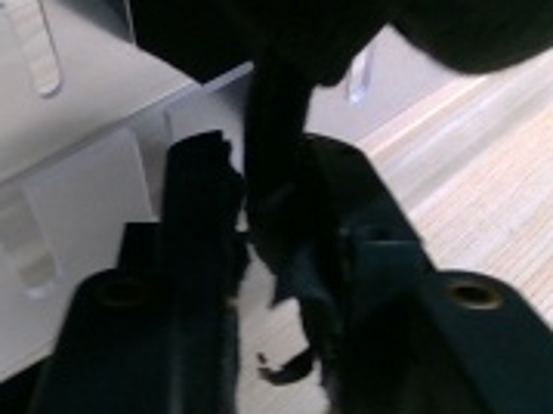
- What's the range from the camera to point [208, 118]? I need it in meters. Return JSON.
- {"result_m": 0.169}
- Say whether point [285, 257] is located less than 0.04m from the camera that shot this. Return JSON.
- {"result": false}
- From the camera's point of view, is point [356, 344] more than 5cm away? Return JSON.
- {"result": true}
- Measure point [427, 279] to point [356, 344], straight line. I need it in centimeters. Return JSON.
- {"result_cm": 1.1}
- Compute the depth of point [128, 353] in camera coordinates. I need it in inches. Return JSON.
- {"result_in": 2.5}
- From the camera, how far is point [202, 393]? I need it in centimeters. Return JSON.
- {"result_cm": 7.9}
